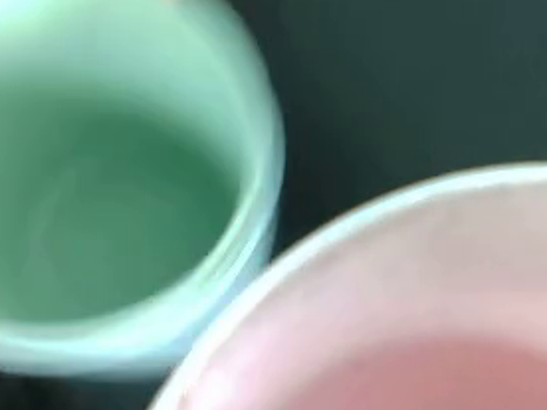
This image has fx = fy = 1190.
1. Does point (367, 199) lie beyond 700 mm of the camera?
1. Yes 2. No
2
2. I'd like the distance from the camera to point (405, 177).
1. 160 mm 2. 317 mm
2
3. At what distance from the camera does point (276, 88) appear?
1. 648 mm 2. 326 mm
2
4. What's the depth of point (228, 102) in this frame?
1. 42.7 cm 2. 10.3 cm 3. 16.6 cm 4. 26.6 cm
4
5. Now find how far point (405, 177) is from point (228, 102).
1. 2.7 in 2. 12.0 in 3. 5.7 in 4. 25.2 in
1
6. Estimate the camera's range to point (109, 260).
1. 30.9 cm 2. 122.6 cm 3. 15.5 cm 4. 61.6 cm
1
